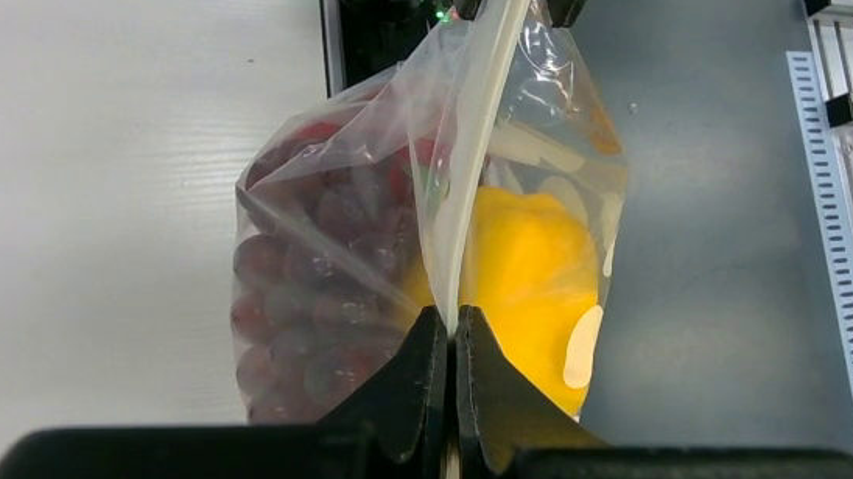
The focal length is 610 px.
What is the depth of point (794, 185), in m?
0.598
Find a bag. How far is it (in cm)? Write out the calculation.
Position in the image: (372, 174)
Edges: (236, 191), (624, 180)
Size in pixels = √((624 - 236)² + (191 - 180)²) = 388 px
Physical size ≈ 13.0 cm
Depth = focal length × physical size / size in pixels = 610 × 13.0 / 388 = 20.4 cm
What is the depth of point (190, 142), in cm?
42.4
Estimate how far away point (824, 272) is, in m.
0.592
